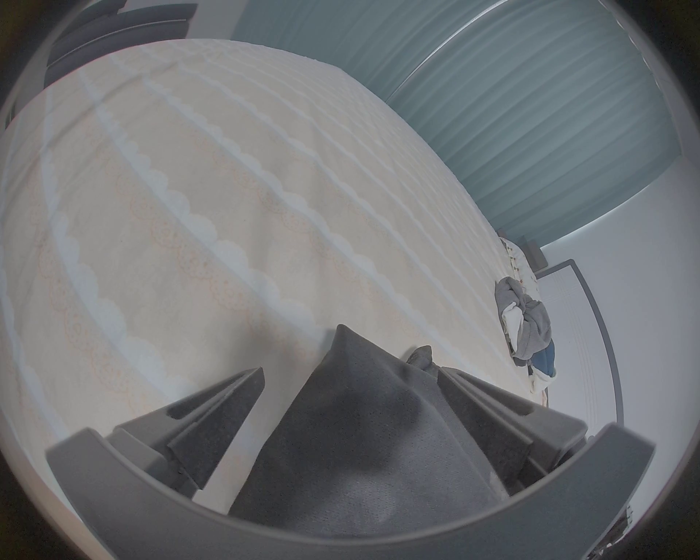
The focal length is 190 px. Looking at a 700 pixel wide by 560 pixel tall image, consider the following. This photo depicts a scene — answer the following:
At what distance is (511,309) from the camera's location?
1.290 ft

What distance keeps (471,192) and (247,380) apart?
1670 mm

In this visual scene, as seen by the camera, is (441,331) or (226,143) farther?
(441,331)

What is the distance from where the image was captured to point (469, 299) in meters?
0.30

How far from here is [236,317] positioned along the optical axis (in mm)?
98

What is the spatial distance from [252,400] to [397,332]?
128 mm

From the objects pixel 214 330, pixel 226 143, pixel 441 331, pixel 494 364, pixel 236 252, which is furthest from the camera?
pixel 494 364

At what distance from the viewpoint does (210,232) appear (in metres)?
0.10

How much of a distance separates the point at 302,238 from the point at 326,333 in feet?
0.25

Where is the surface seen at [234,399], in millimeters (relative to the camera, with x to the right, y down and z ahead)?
(-48, 50, 64)

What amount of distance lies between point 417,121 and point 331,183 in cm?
136.9

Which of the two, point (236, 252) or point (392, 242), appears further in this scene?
point (392, 242)

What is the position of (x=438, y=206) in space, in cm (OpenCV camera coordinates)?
(20.5, -17.2, 39.5)

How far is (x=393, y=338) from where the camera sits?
6.34 inches

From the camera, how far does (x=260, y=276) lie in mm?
115

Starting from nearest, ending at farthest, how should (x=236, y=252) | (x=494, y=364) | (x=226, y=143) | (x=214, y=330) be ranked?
(x=214, y=330) < (x=236, y=252) < (x=226, y=143) < (x=494, y=364)

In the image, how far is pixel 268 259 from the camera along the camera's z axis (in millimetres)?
123

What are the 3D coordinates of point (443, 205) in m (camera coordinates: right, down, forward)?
(0.235, -0.188, 0.425)

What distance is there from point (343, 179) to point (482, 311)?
0.35m

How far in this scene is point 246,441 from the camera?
7.4 centimetres

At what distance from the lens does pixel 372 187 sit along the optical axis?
0.793 ft

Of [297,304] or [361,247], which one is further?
[361,247]

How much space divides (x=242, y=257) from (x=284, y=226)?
0.04 m
